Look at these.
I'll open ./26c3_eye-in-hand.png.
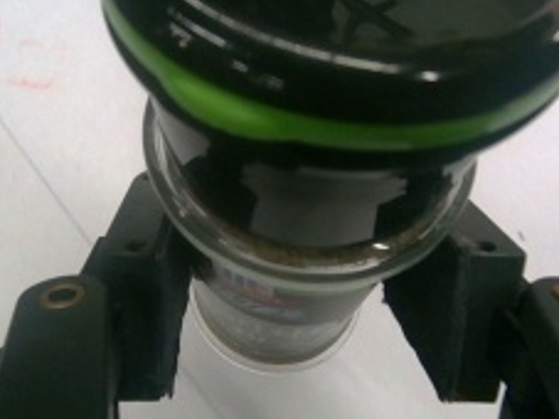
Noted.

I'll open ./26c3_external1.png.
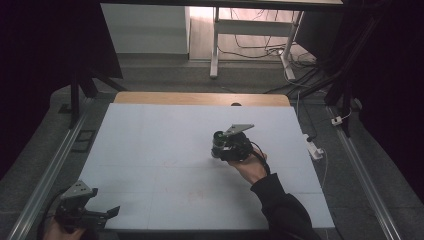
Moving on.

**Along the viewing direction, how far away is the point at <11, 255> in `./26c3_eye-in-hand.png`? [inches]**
7 in.

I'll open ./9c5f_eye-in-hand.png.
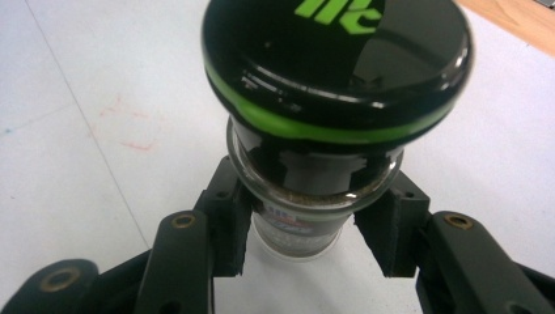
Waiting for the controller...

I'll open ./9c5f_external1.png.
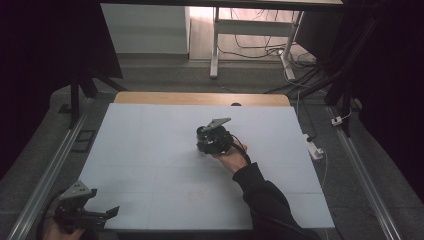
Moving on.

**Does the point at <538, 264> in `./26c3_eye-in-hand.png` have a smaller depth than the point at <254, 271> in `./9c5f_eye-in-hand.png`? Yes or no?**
No.

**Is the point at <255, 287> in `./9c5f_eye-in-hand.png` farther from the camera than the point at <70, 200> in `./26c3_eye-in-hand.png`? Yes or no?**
No.

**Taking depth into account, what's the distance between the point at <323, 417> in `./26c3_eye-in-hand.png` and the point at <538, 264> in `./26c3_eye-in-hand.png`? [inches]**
3 in.

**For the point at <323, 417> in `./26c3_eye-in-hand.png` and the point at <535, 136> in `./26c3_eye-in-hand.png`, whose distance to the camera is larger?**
The point at <535, 136> in `./26c3_eye-in-hand.png`.

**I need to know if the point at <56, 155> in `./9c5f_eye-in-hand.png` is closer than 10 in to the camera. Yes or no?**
Yes.

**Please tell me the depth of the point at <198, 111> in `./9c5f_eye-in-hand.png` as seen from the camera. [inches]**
7 in.

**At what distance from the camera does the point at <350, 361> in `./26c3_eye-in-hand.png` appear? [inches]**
7 in.

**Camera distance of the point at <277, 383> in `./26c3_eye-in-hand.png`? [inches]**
7 in.

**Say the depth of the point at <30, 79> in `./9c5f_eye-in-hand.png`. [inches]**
8 in.

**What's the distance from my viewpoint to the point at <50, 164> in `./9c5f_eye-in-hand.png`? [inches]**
7 in.

